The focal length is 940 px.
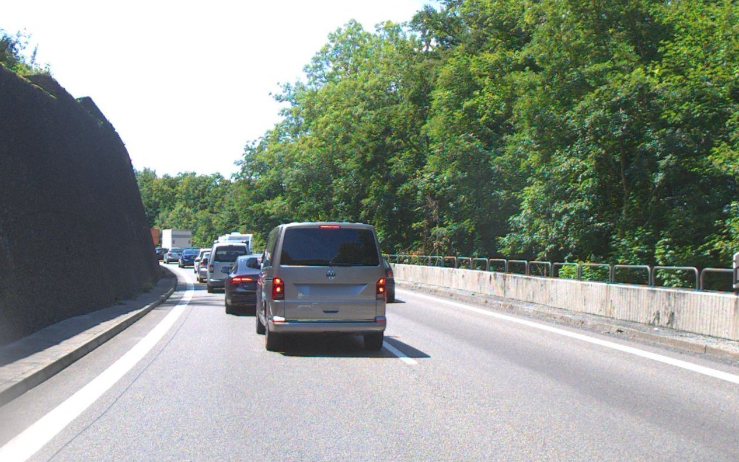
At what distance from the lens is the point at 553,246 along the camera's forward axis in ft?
128

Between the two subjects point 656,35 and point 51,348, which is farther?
point 656,35

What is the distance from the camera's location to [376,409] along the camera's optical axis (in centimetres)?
932

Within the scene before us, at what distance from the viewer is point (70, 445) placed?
7.29 m

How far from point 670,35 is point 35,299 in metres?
23.4

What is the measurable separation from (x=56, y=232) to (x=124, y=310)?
3628 mm

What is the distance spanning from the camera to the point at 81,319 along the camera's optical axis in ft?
59.5

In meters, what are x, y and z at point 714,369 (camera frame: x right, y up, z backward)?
(4.61, -1.77, -12.88)

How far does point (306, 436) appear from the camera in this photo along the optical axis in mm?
7799

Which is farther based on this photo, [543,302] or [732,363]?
[543,302]

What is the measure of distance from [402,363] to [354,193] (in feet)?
216

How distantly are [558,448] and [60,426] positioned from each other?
14.0 feet

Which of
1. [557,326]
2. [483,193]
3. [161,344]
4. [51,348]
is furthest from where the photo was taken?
[483,193]

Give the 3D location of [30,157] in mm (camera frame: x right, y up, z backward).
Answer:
(-6740, 1402, -18415)

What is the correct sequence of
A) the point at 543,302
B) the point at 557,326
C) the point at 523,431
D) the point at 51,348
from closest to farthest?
the point at 523,431
the point at 51,348
the point at 557,326
the point at 543,302

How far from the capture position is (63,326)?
53.2 feet

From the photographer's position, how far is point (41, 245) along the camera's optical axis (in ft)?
56.5

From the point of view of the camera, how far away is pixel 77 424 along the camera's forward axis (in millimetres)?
8084

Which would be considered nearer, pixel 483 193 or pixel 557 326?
pixel 557 326

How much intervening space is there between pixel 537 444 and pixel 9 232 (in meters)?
10.4

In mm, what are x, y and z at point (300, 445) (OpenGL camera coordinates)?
(-555, -1631, -7485)

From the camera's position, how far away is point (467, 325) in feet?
65.5

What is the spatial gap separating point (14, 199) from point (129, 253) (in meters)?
14.6
